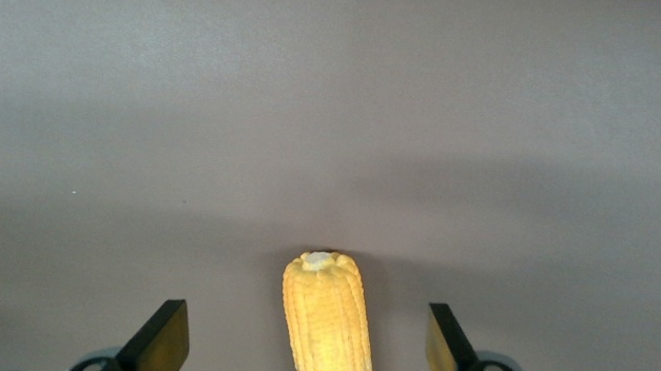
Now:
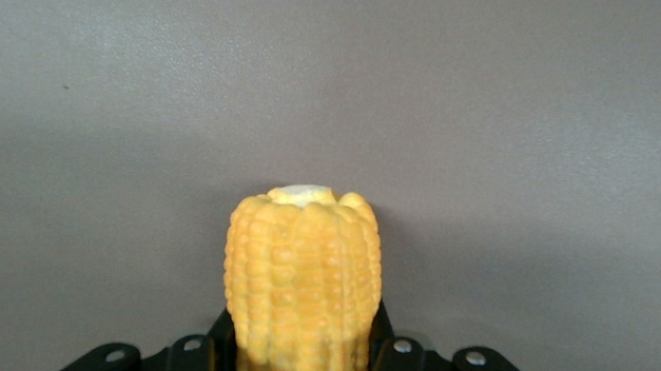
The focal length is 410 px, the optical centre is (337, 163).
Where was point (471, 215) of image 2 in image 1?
[415, 252]
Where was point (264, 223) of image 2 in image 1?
[299, 284]
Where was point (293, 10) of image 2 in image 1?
[300, 148]
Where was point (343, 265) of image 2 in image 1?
[341, 297]
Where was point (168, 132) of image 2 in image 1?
[239, 222]
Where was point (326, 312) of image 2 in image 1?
[335, 320]
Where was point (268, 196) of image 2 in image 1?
[300, 261]
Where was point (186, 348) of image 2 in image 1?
on the gripper
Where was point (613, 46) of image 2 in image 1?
[490, 149]
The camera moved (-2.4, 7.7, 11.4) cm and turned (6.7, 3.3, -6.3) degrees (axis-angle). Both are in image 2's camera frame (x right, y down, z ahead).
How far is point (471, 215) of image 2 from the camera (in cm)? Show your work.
In image 1: (415, 252)
Lens distortion: small
With the camera's turn undone = (415, 252) rotated by (-6.7, -3.3, 6.3) degrees = (380, 310)
Parallax in y = 310 - 215 = 95 px
Pixels from centre = 310 - 163 = 147 px
Depth = (focal length * move down - pixels from centre * move ahead) / parallax = (410 * 7.7 - 147 * 11.4) / 95 = (3157 - 1675.8) / 95 = 1481.2 / 95 = 15.6 cm
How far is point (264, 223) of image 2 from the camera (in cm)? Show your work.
In image 1: (299, 284)
Lens distortion: small
With the camera's turn undone = (299, 284) rotated by (-6.7, -3.3, 6.3) degrees = (256, 333)
Parallax in y = 333 - 223 = 110 px
Pixels from centre = 333 - 163 = 170 px
Depth = (focal length * move down - pixels from centre * move ahead) / parallax = (410 * 7.7 - 170 * 11.4) / 110 = (3157 - 1938) / 110 = 1219 / 110 = 11.1 cm
